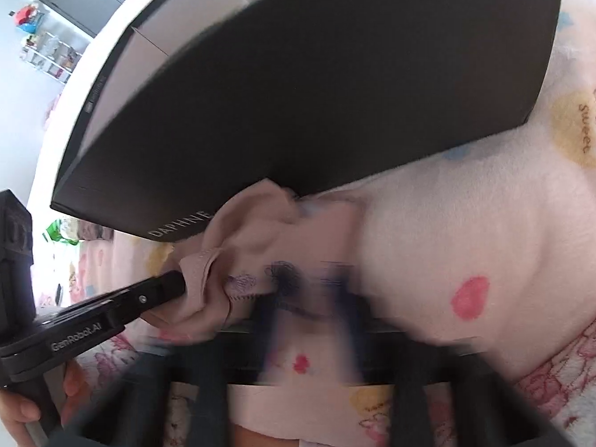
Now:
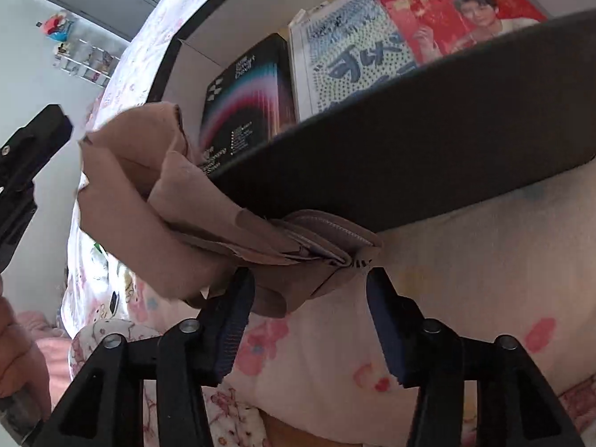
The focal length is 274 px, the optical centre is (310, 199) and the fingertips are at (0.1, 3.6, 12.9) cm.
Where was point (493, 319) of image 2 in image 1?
[415, 281]
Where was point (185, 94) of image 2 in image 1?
[126, 89]
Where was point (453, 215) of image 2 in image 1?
[366, 179]
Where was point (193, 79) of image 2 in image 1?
[137, 70]
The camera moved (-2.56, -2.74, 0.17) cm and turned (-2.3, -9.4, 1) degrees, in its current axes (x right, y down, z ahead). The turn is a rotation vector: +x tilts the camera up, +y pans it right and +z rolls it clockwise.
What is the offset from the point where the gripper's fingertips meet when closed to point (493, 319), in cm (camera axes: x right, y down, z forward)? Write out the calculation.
Match in image 1: (415, 281)
Lens distortion: too large to triangulate
Depth ≈ 11.4 cm
Right of the camera ≈ 9.9 cm
Down from the camera ≈ 6.5 cm
From the fingertips = (right, down, depth) - fingertips = (9.9, 6.5, 11.4) - (0.1, 3.6, 12.9) = (9.8, 2.9, -1.5) cm
If I closed now, would that point be between the fingertips? no
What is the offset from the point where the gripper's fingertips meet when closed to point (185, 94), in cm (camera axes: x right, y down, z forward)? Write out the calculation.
Match in image 1: (126, 89)
Lens distortion: too large to triangulate
Depth ≈ 22.8 cm
Right of the camera ≈ -11.8 cm
Down from the camera ≈ -9.9 cm
From the fingertips = (right, down, depth) - fingertips = (-11.8, -9.9, 22.8) - (0.1, 3.6, 12.9) = (-11.9, -13.5, 9.9) cm
If I closed now, would that point be between the fingertips? no
